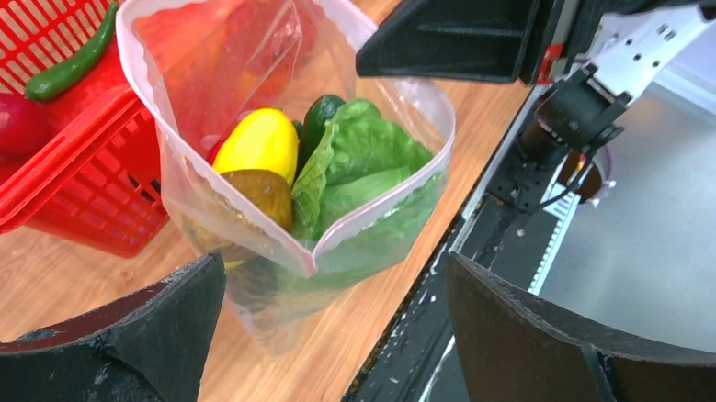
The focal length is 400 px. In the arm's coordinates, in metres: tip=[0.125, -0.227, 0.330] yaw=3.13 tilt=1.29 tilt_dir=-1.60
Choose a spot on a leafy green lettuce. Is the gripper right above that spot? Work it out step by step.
Leafy green lettuce: pixel (368, 156)
Where the gripper would land: (331, 276)
Offset right in the image ≈ 0.020 m
Offset up in the image ≈ 0.073 m
Image right, in the arm's axes = (cos(yaw), sin(yaw)) = (cos(3.13), sin(3.13)) = (-1.000, 0.012)
Image up, in the arm's axes = (-sin(yaw), cos(yaw)) = (-0.012, -1.000)
Move = offset right × image right + offset up × image up = 0.020 × (-1.000, 0.012) + 0.073 × (-0.012, -1.000) = (-0.021, -0.073) m
Goal = tip + move = (0.125, -0.227) + (-0.021, -0.073) = (0.104, -0.300) m
Distance to move = √((-0.021)² + (-0.073)²) = 0.076 m
Lined up (within 0.02 m)? 0.076 ≥ 0.02, so no
